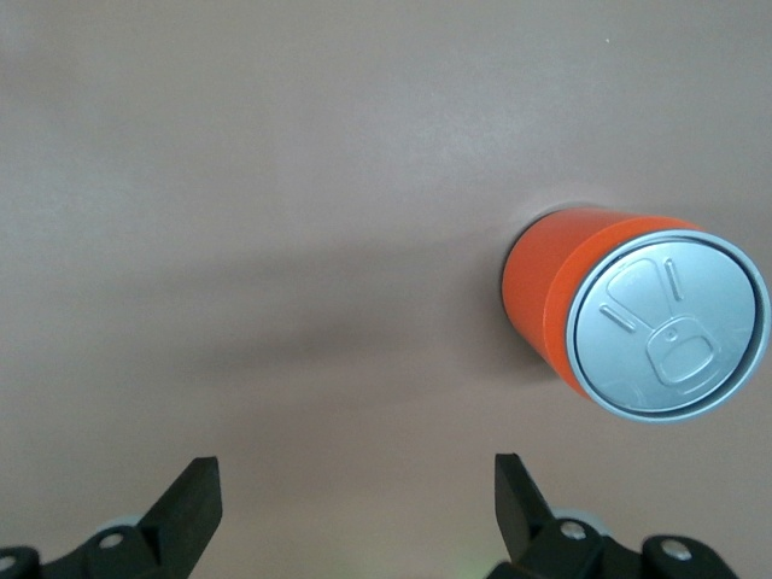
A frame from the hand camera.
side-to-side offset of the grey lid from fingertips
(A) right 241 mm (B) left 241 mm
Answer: A
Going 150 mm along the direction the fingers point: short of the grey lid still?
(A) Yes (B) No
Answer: A
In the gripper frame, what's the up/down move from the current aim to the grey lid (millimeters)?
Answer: up 4 mm
